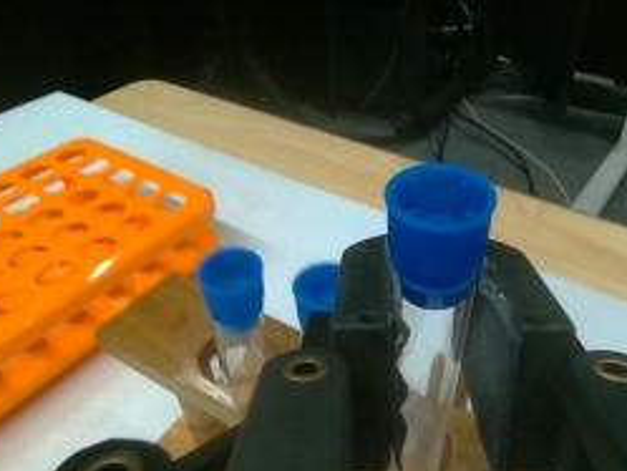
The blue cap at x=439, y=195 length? 2.0 centimeters
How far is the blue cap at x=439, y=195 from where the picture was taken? 7.1 centimeters
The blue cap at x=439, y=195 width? 1.2 centimeters
